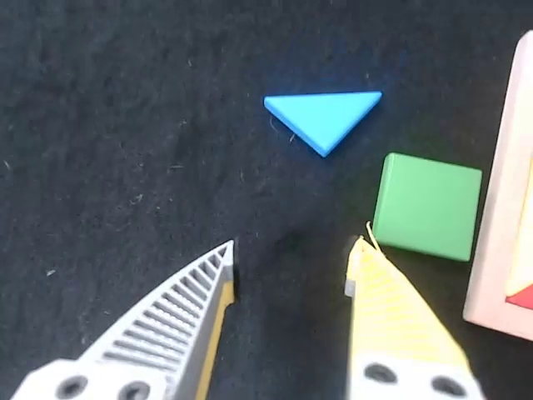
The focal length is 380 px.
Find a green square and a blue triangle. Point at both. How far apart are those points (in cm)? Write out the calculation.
Green square: at (427, 204), depth: about 14.2 cm
Blue triangle: at (323, 117), depth: about 15.4 cm
Difference in the image plane: about 5.1 cm
Depth difference = 15.4 - 14.2 = 1.2 cm
Total distance = sqrt(difference in the image plane^2 + depth difference^2) = sqrt(5.1^2 + 1.2^2) = 5.2 cm
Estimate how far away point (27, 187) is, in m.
0.17
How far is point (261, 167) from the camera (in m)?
0.16
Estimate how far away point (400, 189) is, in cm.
14.4
